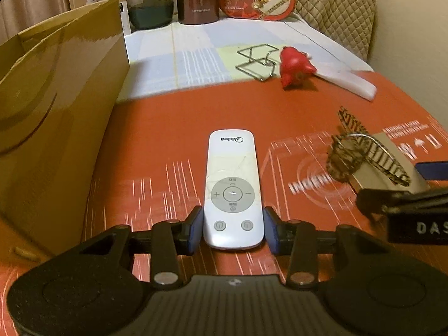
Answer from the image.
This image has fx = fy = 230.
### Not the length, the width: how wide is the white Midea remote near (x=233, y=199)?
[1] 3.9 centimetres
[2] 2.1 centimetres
[1] 3.9 centimetres

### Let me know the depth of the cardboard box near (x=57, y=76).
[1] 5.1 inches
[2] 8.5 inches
[1] 5.1 inches

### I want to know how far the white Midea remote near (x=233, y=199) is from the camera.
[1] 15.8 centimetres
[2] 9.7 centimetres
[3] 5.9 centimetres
[1] 15.8 centimetres

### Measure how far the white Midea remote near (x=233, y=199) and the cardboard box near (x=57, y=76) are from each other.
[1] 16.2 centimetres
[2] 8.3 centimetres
[1] 16.2 centimetres

